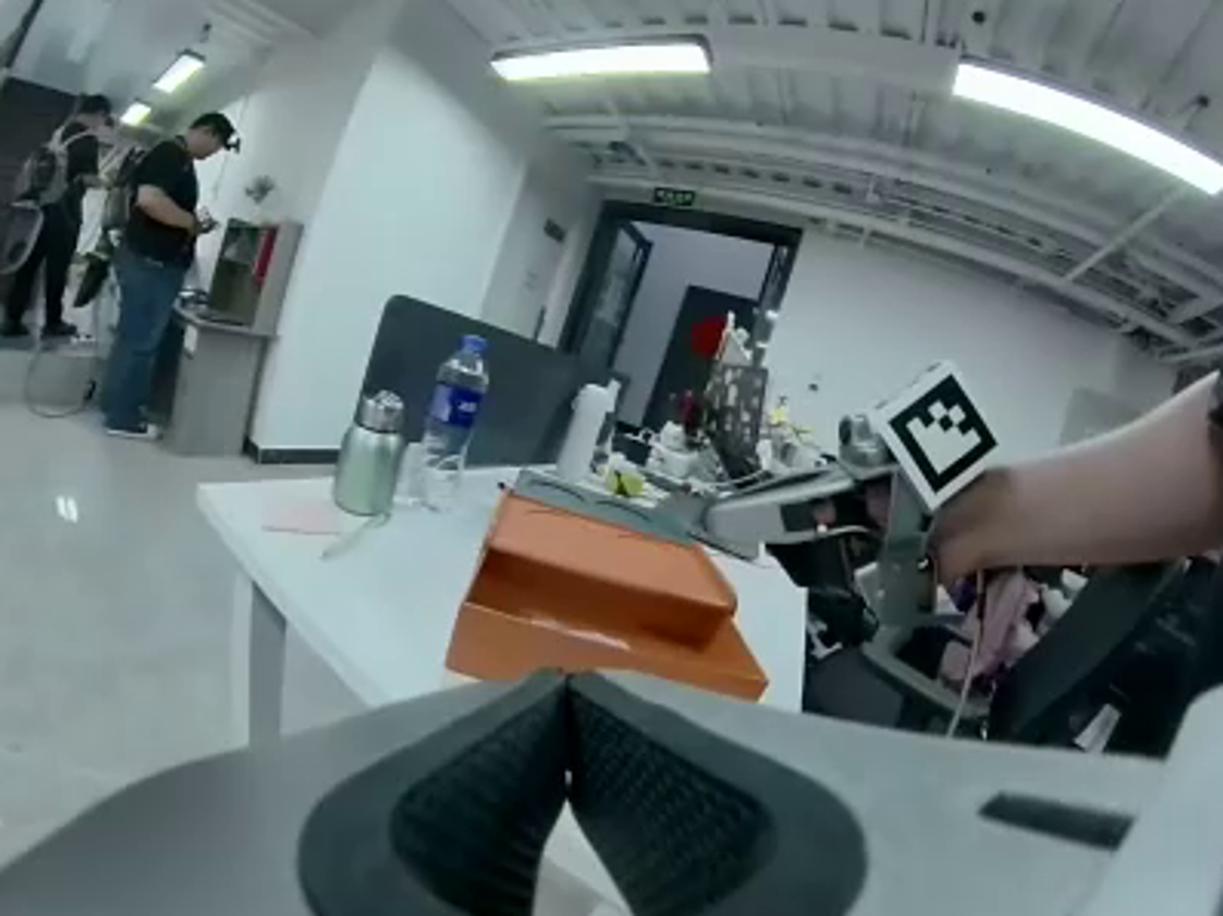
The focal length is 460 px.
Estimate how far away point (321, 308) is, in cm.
229.6
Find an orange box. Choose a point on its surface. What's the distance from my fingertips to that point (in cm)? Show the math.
Where the fingertips would meet: at (598, 664), depth: about 11.0 cm
Orange box: at (600, 588), depth: about 40.5 cm
Forward = object depth - fingertip depth = 40.5 - 11.0 = 29.5 cm
Right of the fingertips: about 2.3 cm
Down from the fingertips: about 7.0 cm
Straight-line distance = sqrt(forward^2 + right^2 + down^2) = sqrt(29.5^2 + 2.3^2 + 7.0^2) = 30.4 cm
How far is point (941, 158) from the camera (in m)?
1.918
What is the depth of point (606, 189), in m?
3.963
